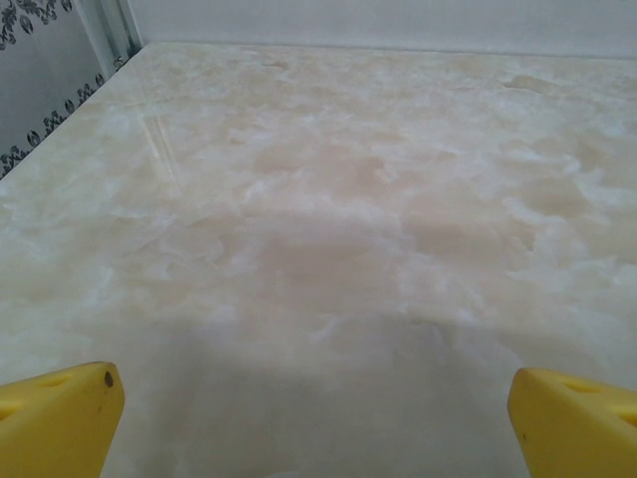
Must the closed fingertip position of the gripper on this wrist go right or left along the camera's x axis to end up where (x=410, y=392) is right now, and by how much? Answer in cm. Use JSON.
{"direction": "right", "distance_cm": 3.9}

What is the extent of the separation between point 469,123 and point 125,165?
243mm

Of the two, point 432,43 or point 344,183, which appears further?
point 432,43

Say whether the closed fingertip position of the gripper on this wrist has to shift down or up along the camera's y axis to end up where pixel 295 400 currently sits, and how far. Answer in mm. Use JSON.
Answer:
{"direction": "down", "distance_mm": 28}

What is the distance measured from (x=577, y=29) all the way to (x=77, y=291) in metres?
0.47

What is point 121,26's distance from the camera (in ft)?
1.40

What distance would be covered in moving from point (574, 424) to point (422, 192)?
176 mm

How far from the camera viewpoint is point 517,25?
1.229 ft

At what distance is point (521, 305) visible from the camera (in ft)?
0.59

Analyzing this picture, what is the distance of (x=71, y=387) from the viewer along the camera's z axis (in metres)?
0.08

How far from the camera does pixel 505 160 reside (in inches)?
9.97

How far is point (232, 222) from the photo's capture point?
0.730 feet

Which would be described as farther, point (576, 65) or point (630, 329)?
point (576, 65)

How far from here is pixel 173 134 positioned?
11.24 inches

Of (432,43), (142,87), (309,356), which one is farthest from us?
(432,43)

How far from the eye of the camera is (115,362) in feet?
0.55

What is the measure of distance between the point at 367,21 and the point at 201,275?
33.1cm

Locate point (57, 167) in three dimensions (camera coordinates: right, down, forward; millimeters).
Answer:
(-173, -51, 264)

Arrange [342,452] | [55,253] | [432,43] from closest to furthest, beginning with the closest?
[342,452], [55,253], [432,43]

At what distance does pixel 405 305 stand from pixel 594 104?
24.9cm

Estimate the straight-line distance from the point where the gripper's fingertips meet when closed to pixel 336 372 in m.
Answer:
0.07

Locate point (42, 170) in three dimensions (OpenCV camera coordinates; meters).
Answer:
(-0.182, -0.048, 0.262)

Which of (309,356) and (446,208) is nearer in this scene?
(309,356)

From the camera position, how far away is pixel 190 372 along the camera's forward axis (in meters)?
0.16

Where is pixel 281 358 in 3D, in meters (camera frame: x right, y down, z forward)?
(-0.013, 0.050, 0.167)

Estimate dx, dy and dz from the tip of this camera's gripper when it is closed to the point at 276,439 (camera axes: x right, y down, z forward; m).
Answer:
(-0.014, 0.039, 0.051)

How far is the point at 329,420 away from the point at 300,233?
0.327ft
